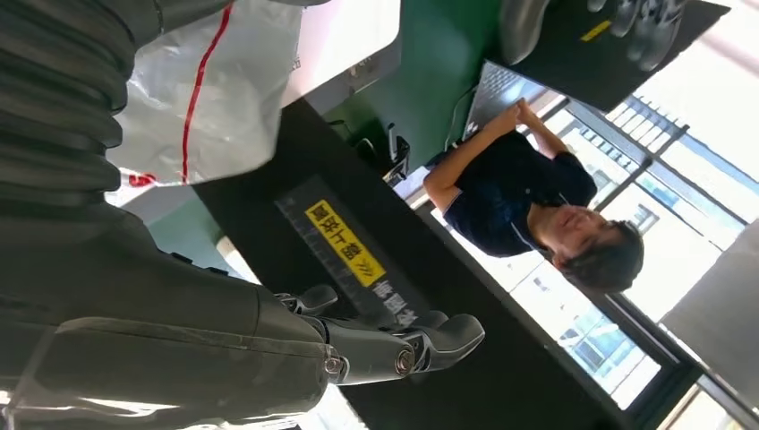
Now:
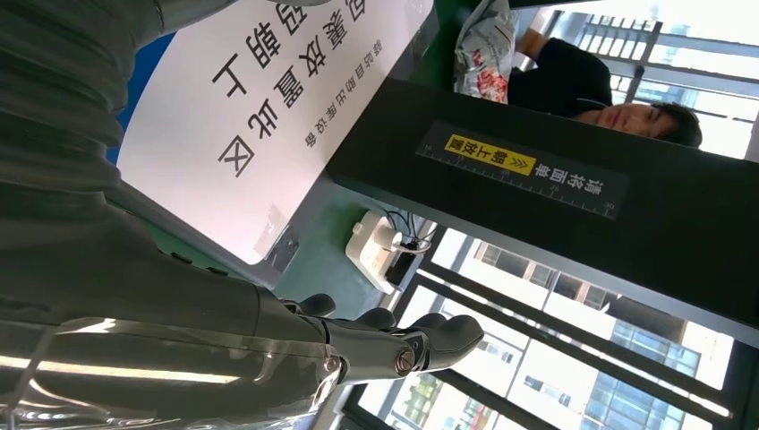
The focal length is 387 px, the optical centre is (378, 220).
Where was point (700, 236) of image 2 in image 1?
out of view
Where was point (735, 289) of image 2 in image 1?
out of view
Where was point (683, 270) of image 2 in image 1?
out of view
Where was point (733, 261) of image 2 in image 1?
out of view
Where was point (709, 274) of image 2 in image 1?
out of view
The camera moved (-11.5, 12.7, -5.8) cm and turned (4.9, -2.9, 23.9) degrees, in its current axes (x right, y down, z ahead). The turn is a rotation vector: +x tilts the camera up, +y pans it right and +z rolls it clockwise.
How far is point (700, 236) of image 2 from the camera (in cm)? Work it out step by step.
Match in image 1: out of view, so can't triangulate
Depth by eye ≈ 31.7 cm
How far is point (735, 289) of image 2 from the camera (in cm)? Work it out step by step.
Match in image 1: out of view, so can't triangulate
Depth by eye ≈ 29.7 cm
